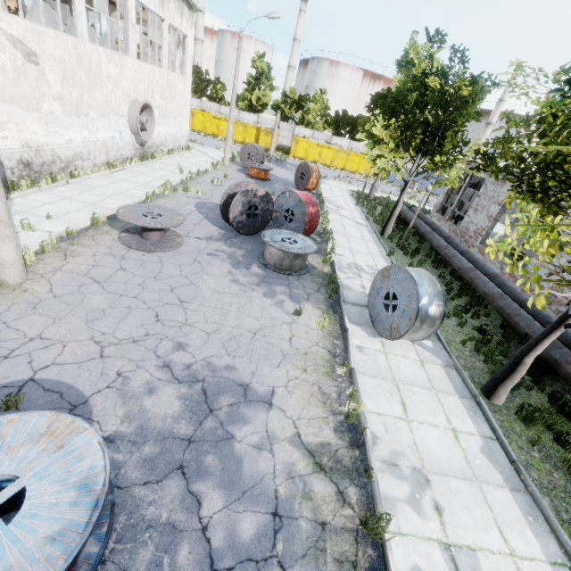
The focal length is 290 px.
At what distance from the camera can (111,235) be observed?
961cm

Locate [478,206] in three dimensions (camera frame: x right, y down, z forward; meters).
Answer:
(11.42, -4.67, 16.88)

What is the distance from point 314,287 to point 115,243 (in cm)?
666

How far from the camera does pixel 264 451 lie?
4.71 meters

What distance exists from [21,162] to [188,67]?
17.6m

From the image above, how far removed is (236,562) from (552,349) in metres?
8.78

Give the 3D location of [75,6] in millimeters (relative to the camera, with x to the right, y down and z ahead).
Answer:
(-8670, -11505, 11781)

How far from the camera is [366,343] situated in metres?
7.78

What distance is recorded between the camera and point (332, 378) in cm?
641

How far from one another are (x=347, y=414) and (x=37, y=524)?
14.9ft

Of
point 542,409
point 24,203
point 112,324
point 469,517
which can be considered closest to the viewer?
point 469,517

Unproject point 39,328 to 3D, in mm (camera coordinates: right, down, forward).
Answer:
(-4934, 869, 5730)

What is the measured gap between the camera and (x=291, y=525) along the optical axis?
393cm

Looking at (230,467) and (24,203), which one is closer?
(230,467)

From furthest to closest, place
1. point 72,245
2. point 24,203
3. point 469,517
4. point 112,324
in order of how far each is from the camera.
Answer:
1. point 24,203
2. point 72,245
3. point 112,324
4. point 469,517

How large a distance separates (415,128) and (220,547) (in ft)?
47.8

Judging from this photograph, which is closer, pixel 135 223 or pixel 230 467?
pixel 230 467

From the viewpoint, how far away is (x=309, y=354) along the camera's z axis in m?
6.90

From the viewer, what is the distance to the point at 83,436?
137 inches

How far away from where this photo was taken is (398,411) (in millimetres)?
6051

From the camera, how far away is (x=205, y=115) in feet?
122

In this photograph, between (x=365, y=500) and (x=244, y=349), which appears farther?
(x=244, y=349)

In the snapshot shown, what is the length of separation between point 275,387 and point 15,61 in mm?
13975
